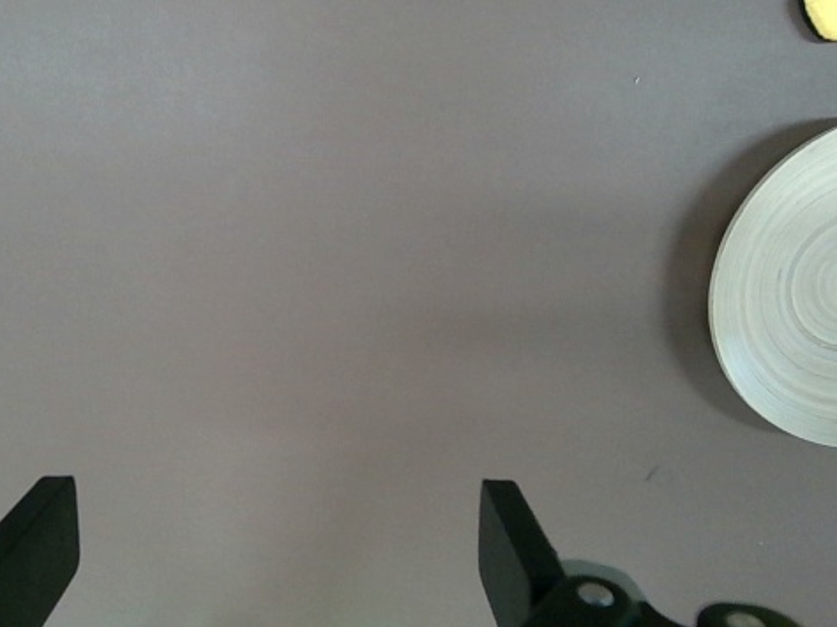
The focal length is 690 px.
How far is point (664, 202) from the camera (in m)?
0.62
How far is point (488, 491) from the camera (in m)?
0.14
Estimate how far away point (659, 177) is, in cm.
61.7
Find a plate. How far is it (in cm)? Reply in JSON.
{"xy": [797, 272], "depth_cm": 61.3}
